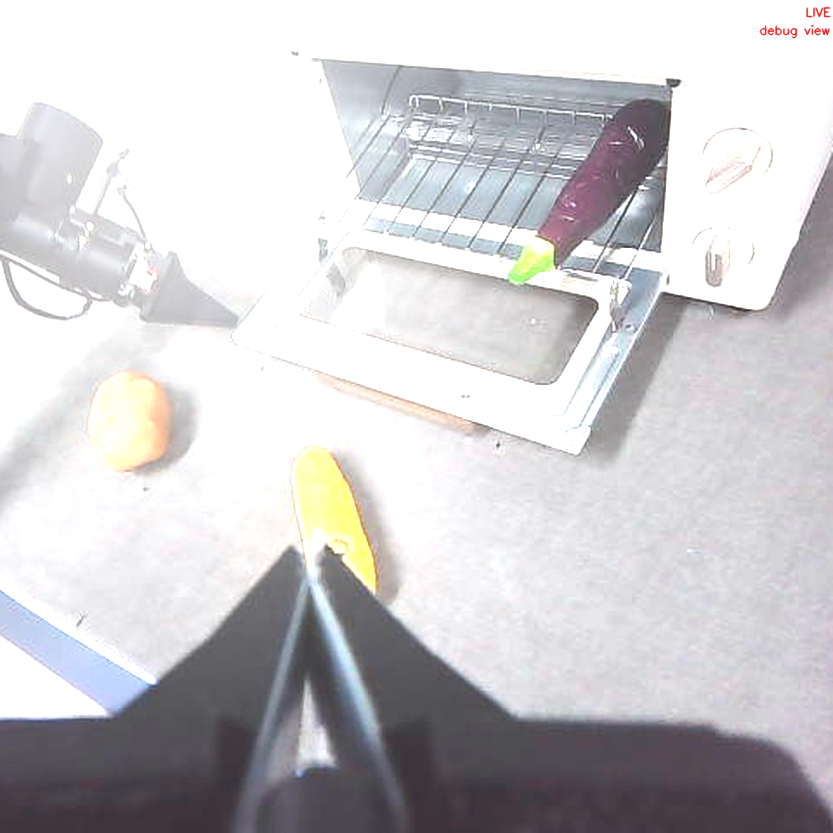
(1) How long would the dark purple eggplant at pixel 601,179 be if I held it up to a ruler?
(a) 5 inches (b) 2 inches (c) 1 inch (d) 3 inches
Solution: a
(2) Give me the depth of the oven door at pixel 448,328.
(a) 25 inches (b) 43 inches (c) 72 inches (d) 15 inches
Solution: a
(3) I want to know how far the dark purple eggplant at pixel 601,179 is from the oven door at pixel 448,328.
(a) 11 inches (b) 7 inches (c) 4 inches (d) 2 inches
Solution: b
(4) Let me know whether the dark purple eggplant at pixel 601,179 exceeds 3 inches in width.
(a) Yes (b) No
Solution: b
